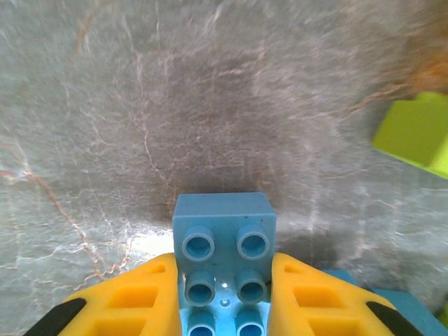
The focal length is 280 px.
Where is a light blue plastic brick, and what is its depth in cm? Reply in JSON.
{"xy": [225, 231], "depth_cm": 8.5}
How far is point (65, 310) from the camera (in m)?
0.059
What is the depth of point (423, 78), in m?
0.100
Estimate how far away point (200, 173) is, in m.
0.107
